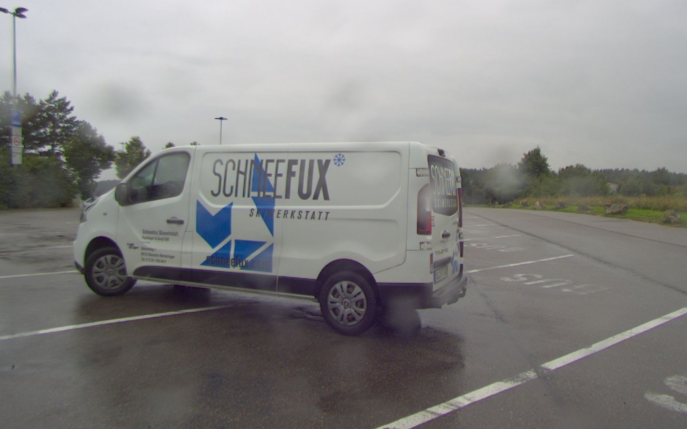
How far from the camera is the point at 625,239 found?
45.0 ft

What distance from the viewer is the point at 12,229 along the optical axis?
1092 inches

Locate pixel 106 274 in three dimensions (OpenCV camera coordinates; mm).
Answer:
(-3049, 737, 6498)

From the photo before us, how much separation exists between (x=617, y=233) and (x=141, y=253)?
14.8 meters

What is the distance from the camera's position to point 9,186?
26392 millimetres

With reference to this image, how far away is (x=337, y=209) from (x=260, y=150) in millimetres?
1186

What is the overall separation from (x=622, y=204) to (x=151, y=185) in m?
25.7

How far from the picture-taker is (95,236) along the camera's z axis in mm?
6768

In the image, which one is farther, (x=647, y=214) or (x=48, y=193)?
(x=48, y=193)

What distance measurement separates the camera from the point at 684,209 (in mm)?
22899

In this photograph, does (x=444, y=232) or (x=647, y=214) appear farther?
(x=647, y=214)

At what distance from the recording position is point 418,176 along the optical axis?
15.6ft

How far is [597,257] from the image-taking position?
35.2ft

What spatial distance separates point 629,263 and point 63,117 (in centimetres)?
5894

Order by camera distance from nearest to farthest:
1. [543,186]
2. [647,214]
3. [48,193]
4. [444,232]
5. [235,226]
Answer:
[444,232] → [235,226] → [647,214] → [48,193] → [543,186]

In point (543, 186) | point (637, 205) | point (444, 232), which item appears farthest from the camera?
point (543, 186)

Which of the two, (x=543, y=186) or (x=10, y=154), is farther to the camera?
(x=543, y=186)

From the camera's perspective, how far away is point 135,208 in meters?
6.42

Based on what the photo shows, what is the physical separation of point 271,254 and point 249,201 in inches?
25.1

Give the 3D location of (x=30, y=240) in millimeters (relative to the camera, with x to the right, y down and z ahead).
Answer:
(-17541, 1355, 28320)

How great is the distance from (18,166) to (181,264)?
26659mm

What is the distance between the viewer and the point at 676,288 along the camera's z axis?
7.66 meters

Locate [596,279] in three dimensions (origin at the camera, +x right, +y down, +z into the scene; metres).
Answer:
(4.24, 1.05, 8.21)
